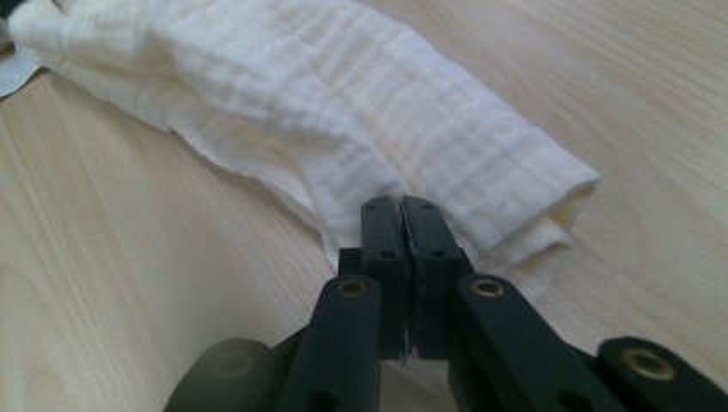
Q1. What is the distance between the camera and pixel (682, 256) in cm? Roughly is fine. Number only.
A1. 11

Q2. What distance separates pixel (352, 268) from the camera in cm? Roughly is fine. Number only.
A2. 8

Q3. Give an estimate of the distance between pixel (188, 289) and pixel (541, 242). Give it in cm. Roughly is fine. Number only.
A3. 11

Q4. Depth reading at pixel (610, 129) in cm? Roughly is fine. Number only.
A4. 13

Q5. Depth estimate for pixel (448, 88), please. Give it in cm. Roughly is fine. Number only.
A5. 12

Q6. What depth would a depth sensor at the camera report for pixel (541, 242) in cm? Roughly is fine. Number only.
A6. 9

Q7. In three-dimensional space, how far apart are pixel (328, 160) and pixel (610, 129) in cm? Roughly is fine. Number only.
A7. 10

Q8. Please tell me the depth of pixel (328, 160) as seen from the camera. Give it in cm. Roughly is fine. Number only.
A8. 11

